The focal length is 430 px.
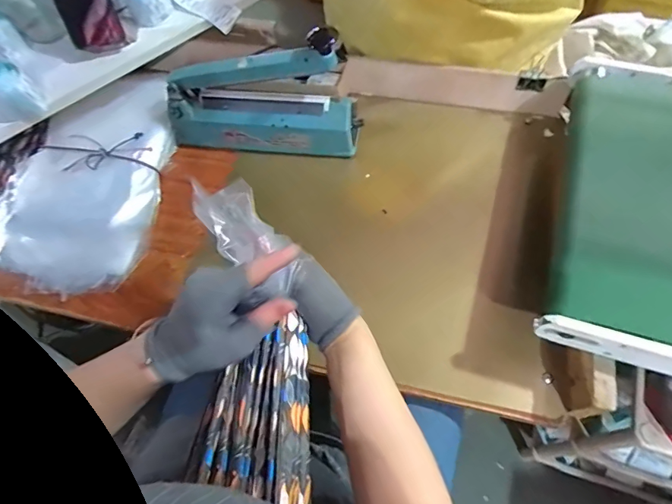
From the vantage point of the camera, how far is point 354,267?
119.4 centimetres

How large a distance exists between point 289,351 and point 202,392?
24.2 cm

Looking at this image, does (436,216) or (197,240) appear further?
(436,216)

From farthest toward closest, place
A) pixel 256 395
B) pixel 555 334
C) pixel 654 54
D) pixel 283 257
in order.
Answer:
pixel 654 54 > pixel 555 334 > pixel 256 395 > pixel 283 257

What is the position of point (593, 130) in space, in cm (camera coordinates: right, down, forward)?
(32.4, -15.2, 53.9)

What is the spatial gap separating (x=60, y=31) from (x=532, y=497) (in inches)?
49.24

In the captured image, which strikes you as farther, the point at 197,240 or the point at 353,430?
the point at 197,240

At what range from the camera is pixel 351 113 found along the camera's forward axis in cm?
67.2

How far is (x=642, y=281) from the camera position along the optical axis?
1.671 feet

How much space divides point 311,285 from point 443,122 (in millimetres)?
537

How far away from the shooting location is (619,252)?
51.4 centimetres

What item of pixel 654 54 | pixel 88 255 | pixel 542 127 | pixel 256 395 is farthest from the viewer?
pixel 654 54

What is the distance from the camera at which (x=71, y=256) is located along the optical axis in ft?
2.093

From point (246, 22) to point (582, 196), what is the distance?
0.591 m

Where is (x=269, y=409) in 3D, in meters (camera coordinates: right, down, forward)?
(-0.058, 0.138, 0.380)

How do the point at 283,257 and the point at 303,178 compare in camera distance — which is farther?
the point at 303,178

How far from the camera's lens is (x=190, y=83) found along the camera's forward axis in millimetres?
654

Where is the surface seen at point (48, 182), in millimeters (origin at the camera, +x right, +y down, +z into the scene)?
(-433, -105, 657)

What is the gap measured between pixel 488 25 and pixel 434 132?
223 mm

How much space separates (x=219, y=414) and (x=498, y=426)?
795mm

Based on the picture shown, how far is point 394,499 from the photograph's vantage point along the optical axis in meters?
0.362

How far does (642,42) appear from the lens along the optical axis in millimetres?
847

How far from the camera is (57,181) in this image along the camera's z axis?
0.658 meters
